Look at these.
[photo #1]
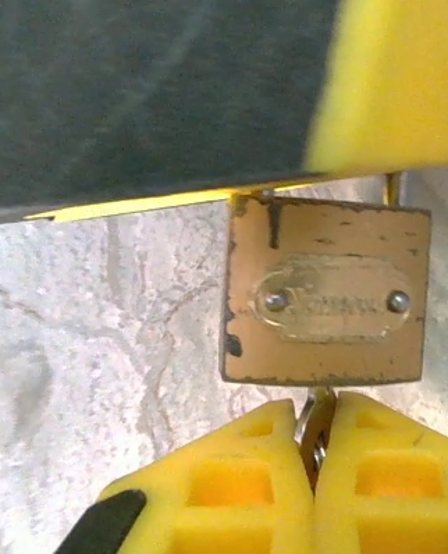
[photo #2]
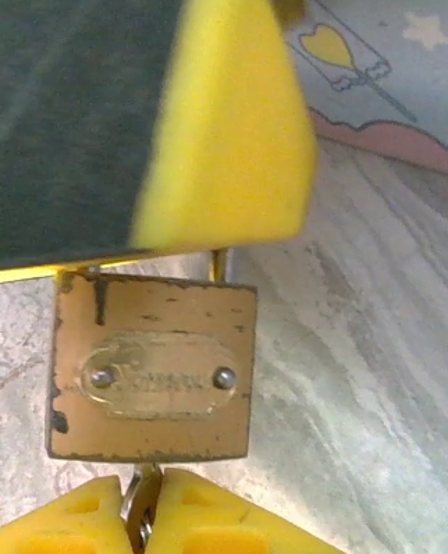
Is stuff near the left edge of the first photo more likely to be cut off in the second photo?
Yes.
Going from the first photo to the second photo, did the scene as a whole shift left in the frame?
Yes.
